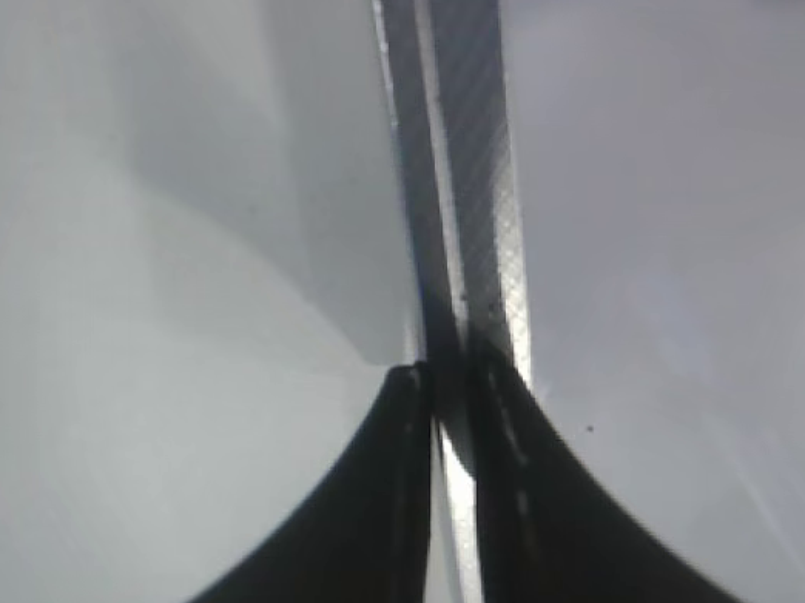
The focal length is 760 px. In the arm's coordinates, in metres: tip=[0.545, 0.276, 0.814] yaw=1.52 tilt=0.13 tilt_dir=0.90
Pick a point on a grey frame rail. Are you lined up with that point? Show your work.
Grey frame rail: pixel (455, 113)
Spot straight below the gripper: (443, 368)
Gap right in the image: about 0.002 m
Gap up in the image: about 0.047 m
Image right, in the arm's axes = (cos(yaw), sin(yaw)) = (cos(1.52), sin(1.52)) = (0.051, 0.999)
Image up, in the arm's axes = (-sin(yaw), cos(yaw)) = (-0.999, 0.051)
Move = gap right * image right + gap up * image up = 0.002 * (0.051, 0.999) + 0.047 * (-0.999, 0.051) = (-0.047, 0.004) m
Goal = tip + move = (0.545, 0.276) + (-0.047, 0.004) = (0.498, 0.280) m
Length of the move = sqrt((-0.047)^2 + 0.004^2) = 0.047 m
Lined up (within 0.02 m)? 0.047 >= 0.02, so no
